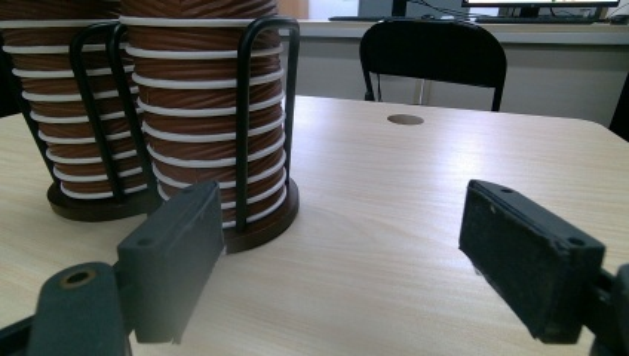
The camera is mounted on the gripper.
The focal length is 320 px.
Q1. Measure how far the surface at (331,49) and the surface at (159,42) are from each other. A rough figure will do. Reply in plain English.
A1. The 3D distance between the surface at (331,49) and the surface at (159,42) comes to 149 centimeters.

Q2. Estimate how far from the lens the stacked cups seen at (203,117) is. A rough figure will do. Reply in plain English.
A2. Along the camera's viewing axis, the stacked cups seen at (203,117) are 17 centimeters out.

Q3. How far does the surface at (367,334) lie from the point of view of this shot? A rough figure will do. Reply in plain English.
A3. As far as I can tell, the surface at (367,334) is 15 centimeters from the camera.

Q4. Tell which is farther away: the surface at (546,138) or the surface at (557,111). Reply in plain English.
A4. Looking at the surface at (546,138) and the surface at (557,111), the one further back is the surface at (557,111).

Q5. What is the depth value of the surface at (331,49)? A rough figure will do. Reply in plain English.
A5. The camera sees the surface at (331,49) at a depth of 154 centimeters.

Q6. how far away is the surface at (159,42) from the camera in this shot
A rough figure will do. Reply in plain English.
A6. The surface at (159,42) lies at roughly 15 centimeters from the camera.

Q7. Can you tell me whether the surface at (511,301) or the surface at (313,175) is closer to the camera? Reply in plain English.
A7. Comparing how far the surface at (511,301) and the surface at (313,175) are from the camera, the nearer is the surface at (511,301).

